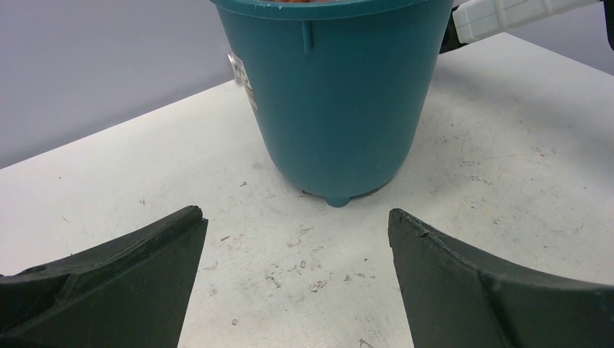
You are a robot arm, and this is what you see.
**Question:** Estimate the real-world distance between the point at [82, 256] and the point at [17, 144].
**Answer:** 64.9 centimeters

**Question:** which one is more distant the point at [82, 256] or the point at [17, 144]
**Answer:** the point at [17, 144]

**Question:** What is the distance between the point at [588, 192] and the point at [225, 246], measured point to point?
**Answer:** 47.9 centimeters

